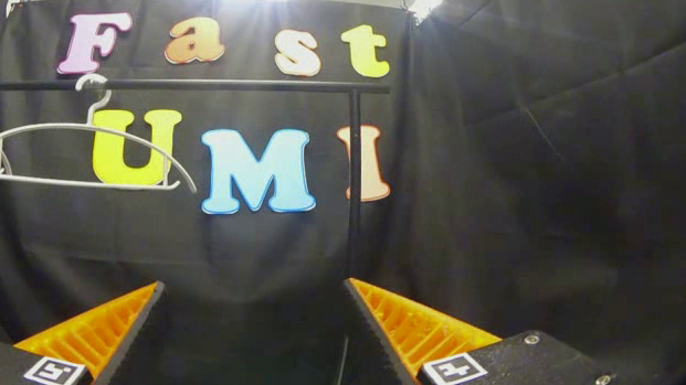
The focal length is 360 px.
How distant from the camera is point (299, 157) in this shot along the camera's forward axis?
118.0 centimetres

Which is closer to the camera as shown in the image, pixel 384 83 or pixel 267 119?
pixel 267 119

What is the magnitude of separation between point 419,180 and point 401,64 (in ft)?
1.845

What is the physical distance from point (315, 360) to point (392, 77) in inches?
49.10

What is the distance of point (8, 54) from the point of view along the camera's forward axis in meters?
0.816

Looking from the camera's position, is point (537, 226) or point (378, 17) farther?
point (378, 17)

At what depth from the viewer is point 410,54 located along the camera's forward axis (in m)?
1.393

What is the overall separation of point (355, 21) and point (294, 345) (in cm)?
146.8

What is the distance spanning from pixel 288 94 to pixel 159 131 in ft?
1.620

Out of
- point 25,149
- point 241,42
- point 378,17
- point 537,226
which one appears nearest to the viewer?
point 537,226

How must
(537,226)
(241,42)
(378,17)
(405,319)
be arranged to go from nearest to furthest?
(405,319)
(537,226)
(241,42)
(378,17)

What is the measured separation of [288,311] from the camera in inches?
42.52

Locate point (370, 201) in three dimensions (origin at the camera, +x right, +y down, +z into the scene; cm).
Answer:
(9.8, 3.7, 124.8)

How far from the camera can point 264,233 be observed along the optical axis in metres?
1.091

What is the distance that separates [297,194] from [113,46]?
0.965 meters

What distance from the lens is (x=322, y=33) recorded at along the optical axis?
132.0 cm

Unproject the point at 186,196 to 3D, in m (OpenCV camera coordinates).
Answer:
(-0.484, 0.028, 1.029)

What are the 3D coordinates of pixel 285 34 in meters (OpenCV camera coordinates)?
(-0.209, -0.710, 1.263)

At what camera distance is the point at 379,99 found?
52.34 inches

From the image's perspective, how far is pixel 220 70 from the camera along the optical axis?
116.5cm

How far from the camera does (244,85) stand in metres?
0.499

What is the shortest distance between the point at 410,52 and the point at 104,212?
1.376 meters

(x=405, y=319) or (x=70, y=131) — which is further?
(x=70, y=131)
